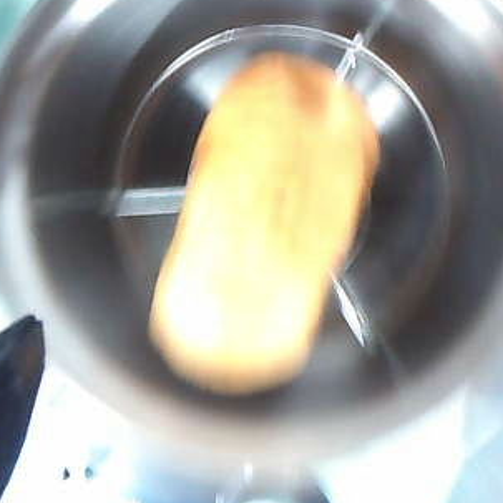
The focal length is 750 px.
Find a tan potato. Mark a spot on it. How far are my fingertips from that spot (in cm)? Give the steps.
Where the fingertips would meet: pixel (285, 338), depth ~ 12.3 cm
Tan potato: pixel (261, 223), depth ~ 19.4 cm
Forward = object depth - fingertip depth = 19.4 - 12.3 = 7.1 cm
Right of the fingertips ~ -0.6 cm
Down from the fingertips ~ -1.3 cm
Straight-line distance = sqrt(forward**2 + right**2 + down**2) = sqrt(7.1**2 + (-0.6)**2 + (-1.3)**2) = 7.2 cm
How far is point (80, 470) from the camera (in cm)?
27.1
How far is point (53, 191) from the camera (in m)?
0.221
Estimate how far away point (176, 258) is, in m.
0.199
